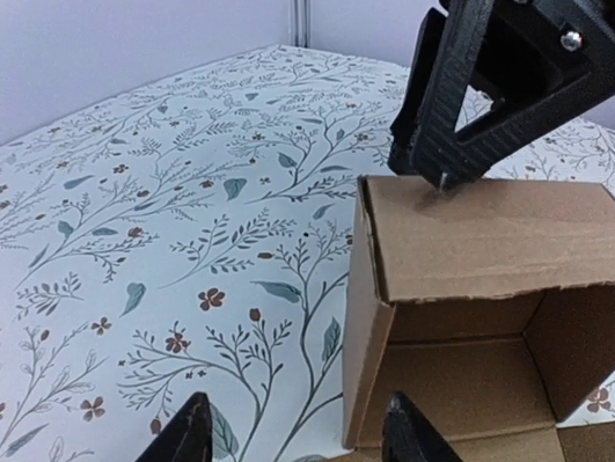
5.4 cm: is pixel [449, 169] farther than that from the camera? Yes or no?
Yes
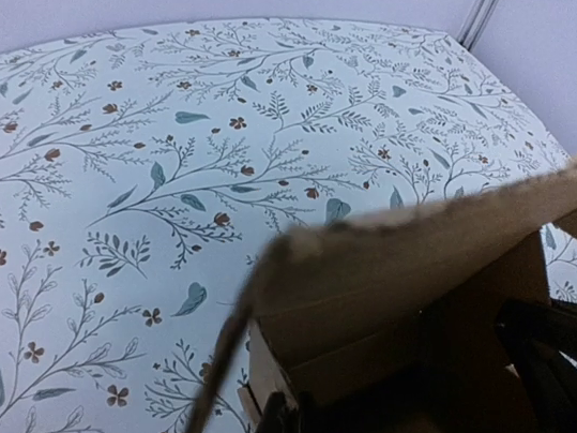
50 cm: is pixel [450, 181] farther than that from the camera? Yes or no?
No
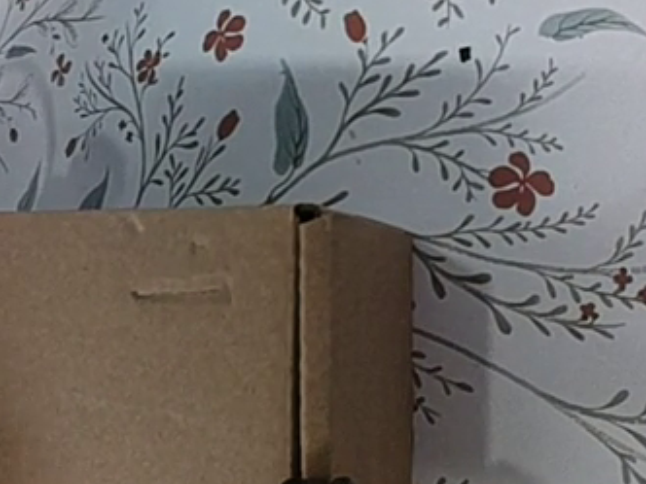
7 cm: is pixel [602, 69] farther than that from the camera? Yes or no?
Yes
